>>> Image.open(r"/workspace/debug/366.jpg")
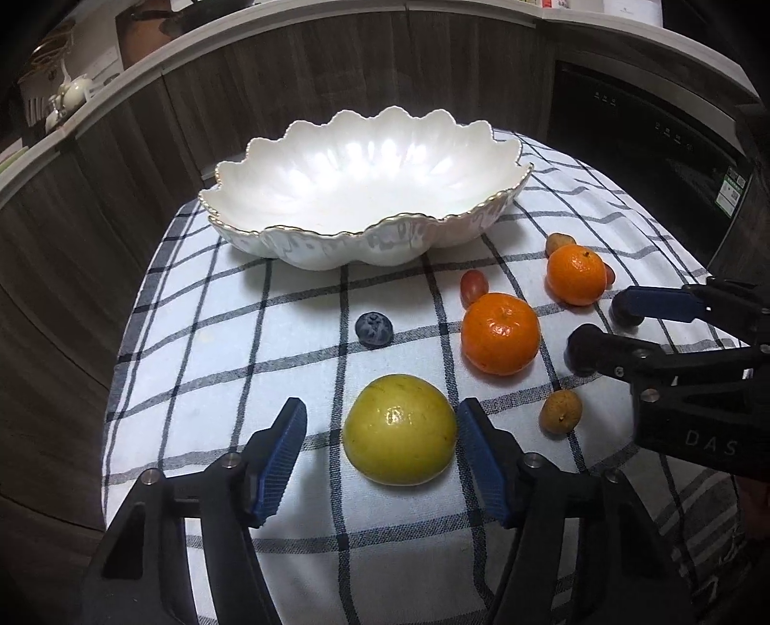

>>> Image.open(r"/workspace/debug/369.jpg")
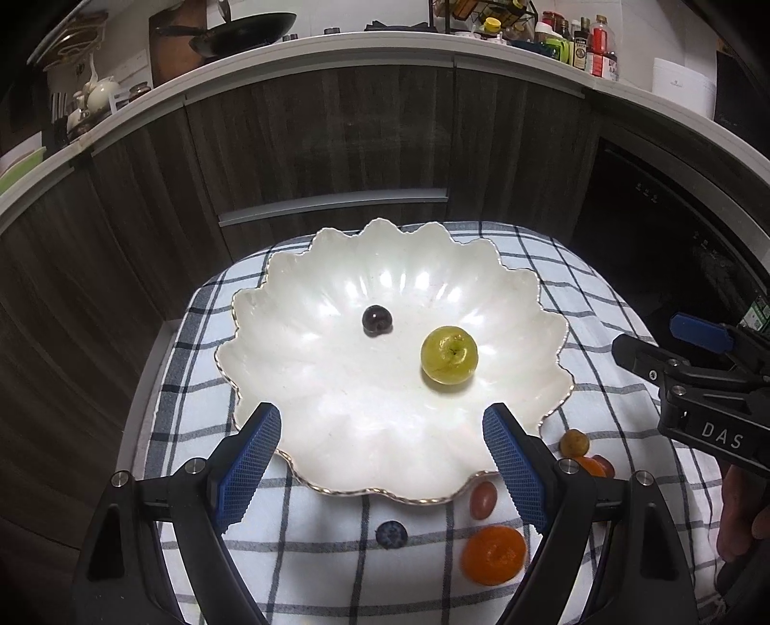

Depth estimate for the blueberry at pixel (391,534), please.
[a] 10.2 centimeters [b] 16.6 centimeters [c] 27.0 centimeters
b
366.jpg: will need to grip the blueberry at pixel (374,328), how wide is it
2.2 centimeters
